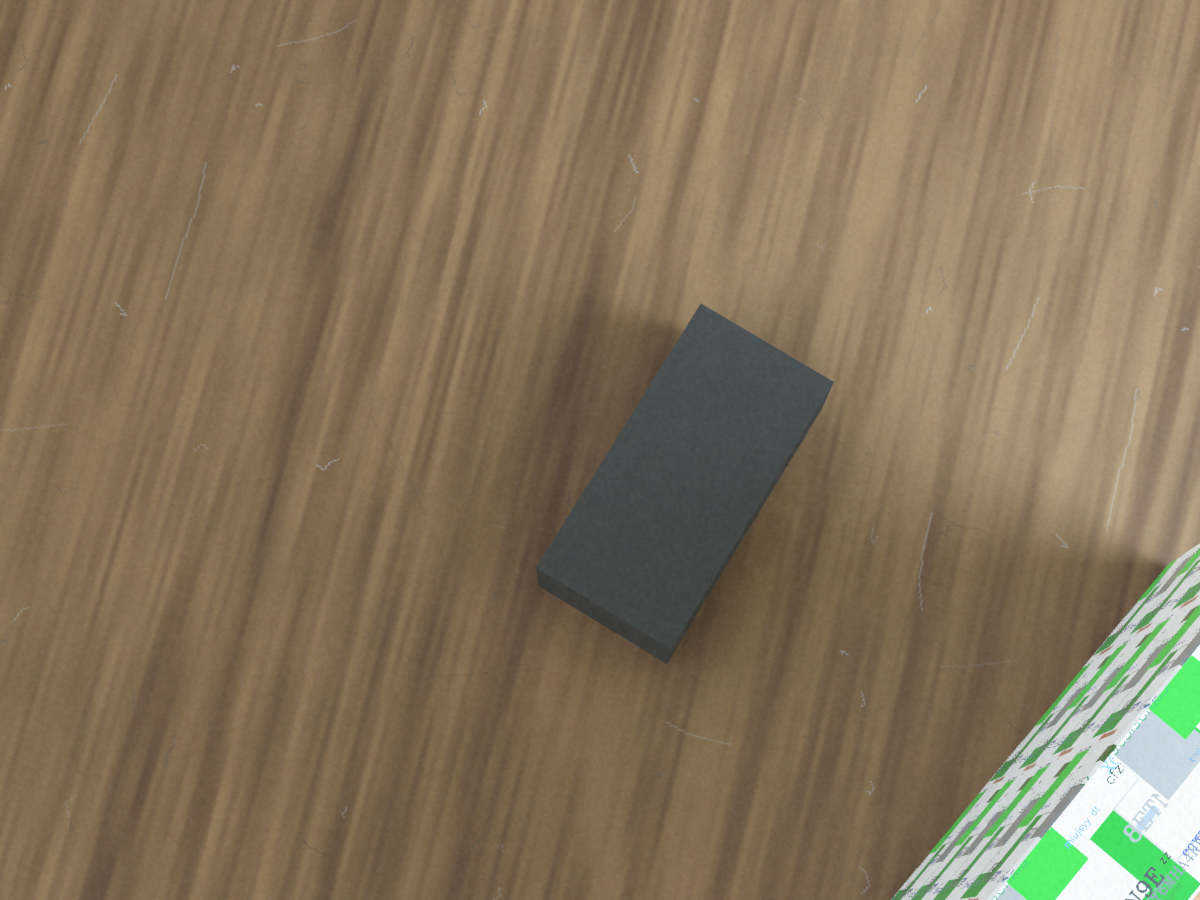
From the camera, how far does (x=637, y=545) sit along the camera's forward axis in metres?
0.75

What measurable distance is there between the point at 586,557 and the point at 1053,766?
0.17m

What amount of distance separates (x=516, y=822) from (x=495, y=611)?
6.8 cm

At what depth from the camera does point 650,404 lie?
2.505 feet

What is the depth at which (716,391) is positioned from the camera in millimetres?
765

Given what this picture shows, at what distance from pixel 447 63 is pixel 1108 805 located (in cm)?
37.7

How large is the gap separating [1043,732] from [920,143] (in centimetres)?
20.8

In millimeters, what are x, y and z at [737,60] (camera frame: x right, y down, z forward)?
(47, -133, 828)

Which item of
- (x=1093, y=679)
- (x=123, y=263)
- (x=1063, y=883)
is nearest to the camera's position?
(x=1063, y=883)

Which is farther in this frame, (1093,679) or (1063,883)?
(1093,679)

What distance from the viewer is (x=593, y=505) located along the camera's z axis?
75.7 centimetres

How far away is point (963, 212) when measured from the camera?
81.7 cm

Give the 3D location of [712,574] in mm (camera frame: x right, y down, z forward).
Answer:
(35, 39, 753)

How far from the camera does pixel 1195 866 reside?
565 mm

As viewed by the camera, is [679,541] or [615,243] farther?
[615,243]

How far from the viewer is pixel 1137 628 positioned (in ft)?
2.38

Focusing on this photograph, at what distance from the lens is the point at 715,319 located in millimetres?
769

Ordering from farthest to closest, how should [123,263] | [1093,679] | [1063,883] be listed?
[123,263] > [1093,679] > [1063,883]

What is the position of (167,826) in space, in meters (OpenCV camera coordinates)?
(-0.138, 0.120, 0.774)

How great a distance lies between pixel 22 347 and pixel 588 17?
0.724ft

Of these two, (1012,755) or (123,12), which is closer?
(1012,755)

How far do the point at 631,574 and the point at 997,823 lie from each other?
14.7 cm

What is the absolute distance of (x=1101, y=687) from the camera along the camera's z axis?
69.0 cm
